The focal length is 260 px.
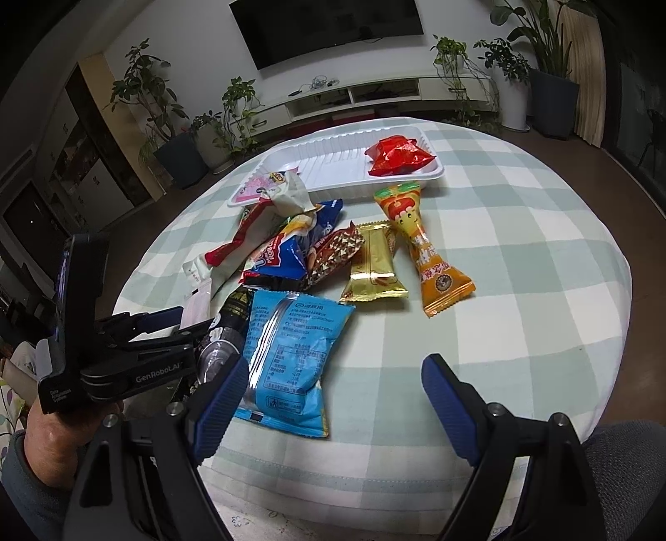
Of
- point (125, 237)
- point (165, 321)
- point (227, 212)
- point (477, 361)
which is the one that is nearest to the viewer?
point (477, 361)

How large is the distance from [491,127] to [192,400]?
1.908 meters

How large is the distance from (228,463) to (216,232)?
0.294 meters

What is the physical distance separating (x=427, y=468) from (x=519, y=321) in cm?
11.4

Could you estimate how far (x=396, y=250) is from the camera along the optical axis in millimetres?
215

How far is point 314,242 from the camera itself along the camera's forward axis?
219mm

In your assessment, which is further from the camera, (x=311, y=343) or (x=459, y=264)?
(x=459, y=264)

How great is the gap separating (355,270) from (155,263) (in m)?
0.332

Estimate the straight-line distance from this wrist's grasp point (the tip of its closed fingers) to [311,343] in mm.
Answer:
29

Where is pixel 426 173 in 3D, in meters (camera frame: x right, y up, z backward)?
(0.093, 0.115, -0.230)

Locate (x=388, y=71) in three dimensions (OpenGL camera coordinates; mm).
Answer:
(401, 1590, -1356)

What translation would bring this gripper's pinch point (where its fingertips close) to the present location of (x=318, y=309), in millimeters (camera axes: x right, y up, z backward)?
(-12, 21, -44)

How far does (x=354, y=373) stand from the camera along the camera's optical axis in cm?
15.9

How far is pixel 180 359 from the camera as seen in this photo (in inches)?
5.73

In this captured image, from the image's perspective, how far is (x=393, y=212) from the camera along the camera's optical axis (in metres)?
0.192

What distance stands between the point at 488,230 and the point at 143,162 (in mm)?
2944

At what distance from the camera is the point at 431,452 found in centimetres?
11.2

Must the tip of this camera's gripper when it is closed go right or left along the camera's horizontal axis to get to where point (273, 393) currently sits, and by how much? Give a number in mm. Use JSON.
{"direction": "left", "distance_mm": 36}

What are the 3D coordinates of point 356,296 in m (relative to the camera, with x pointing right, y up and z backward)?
(0.016, -0.007, -0.179)

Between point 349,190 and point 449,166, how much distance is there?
14.7 cm

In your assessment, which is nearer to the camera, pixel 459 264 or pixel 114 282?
pixel 459 264

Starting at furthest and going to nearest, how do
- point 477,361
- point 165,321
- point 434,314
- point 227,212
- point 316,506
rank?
point 227,212 → point 165,321 → point 434,314 → point 477,361 → point 316,506

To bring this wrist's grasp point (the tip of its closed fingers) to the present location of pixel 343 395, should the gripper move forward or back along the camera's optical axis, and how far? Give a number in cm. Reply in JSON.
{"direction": "forward", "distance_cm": 2.2}

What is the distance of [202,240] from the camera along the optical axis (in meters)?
0.327

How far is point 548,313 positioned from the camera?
13.7 centimetres

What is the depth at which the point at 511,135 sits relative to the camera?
1205mm

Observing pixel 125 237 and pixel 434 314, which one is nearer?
pixel 434 314
